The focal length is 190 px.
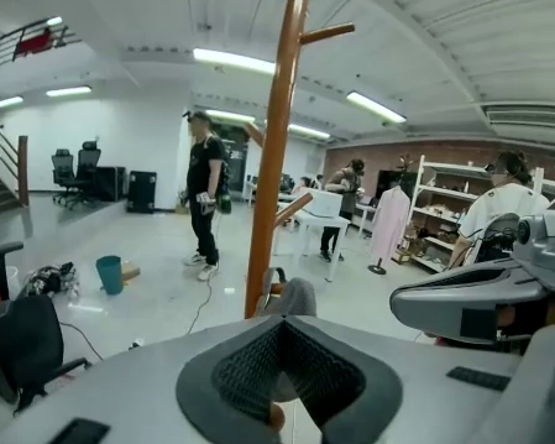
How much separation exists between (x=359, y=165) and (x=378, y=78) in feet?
4.667

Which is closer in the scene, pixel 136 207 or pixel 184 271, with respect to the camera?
pixel 184 271

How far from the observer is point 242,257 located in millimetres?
2315

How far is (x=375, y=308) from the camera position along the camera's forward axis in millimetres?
1644

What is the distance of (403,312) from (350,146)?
5.991 m

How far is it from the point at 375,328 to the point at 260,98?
15.051 feet

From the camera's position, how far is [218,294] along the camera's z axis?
1.549m

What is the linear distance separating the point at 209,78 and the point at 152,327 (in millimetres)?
3942

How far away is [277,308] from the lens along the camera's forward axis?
0.221 meters

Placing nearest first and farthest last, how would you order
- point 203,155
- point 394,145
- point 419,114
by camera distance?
point 203,155
point 419,114
point 394,145

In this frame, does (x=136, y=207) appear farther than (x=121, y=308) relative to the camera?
Yes

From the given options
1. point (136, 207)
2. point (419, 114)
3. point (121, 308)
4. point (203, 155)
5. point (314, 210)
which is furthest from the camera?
point (136, 207)

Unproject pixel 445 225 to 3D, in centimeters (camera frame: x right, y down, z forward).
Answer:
(291.5, 5.4, 257.6)

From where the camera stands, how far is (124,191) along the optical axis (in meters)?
3.240

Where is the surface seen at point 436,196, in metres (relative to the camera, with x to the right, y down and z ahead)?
(3.024, -0.507, 2.879)

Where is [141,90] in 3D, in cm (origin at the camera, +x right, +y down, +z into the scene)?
(-275.2, -265.9, 283.6)

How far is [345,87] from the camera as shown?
2.674m

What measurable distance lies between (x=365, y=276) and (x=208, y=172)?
226.7 cm

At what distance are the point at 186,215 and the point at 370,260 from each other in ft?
11.738

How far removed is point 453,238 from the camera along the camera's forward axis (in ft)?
7.744

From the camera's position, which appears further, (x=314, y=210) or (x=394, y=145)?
(x=394, y=145)

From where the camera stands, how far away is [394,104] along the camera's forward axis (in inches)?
108.15

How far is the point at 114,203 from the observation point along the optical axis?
279.3 centimetres
